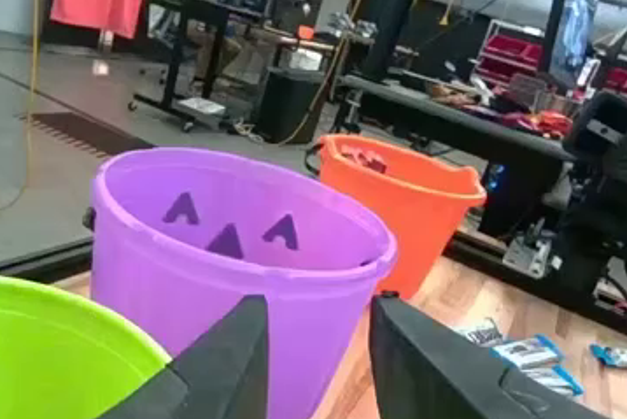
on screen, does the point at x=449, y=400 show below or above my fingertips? The point at x=449, y=400 appears below the fingertips in the 2D image.
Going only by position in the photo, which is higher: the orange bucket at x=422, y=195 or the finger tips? In the photo, the orange bucket at x=422, y=195 appears higher than the finger tips.
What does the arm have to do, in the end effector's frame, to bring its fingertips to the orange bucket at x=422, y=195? The gripper should go 0.117 m right, 0.088 m down and 0.357 m forward.
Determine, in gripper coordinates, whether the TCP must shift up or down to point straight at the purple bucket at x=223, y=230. It's down.
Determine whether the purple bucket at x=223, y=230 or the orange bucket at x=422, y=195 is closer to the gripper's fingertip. The purple bucket is closer.
